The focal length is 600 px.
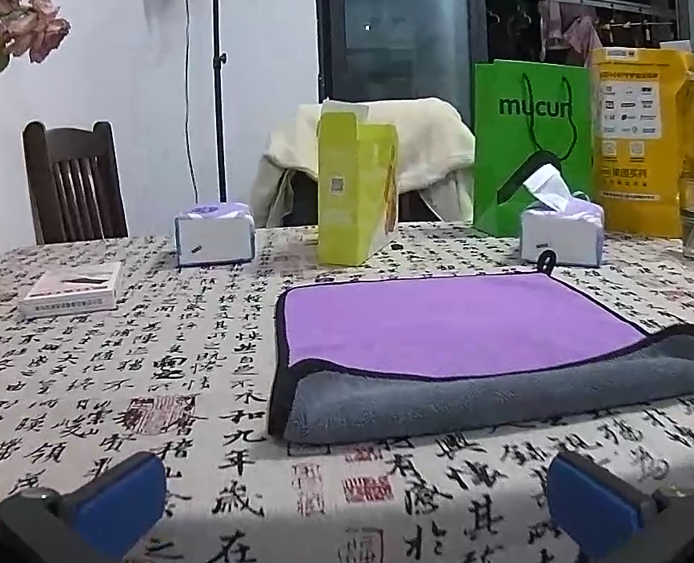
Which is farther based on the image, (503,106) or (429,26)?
(429,26)

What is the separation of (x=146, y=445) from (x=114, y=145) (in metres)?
1.281

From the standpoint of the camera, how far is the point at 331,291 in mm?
593

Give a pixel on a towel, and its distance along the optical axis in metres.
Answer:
(466, 337), 0.453 metres

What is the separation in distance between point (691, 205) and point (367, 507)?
674 millimetres

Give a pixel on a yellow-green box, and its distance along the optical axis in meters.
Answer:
(358,197), 0.696 meters

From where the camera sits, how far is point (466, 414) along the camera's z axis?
1.042 feet

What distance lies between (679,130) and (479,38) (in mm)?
1660

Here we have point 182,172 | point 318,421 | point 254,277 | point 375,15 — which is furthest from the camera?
point 375,15

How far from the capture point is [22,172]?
3.377 ft

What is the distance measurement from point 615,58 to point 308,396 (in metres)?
0.810

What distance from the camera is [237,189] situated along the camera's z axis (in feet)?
7.035

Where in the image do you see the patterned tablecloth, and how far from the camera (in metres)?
[202, 417], 0.344 metres

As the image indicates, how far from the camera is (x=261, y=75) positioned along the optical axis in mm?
2120

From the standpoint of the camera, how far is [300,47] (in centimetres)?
214.1

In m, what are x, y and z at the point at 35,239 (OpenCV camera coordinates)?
(-0.625, -0.090, 1.085)

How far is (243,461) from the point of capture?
29.6cm

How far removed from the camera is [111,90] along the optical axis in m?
1.534

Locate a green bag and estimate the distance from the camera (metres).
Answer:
(530, 145), 0.867 metres

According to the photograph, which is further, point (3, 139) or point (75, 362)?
point (3, 139)

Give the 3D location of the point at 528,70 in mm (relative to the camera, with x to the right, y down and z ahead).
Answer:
(275, -325, 846)
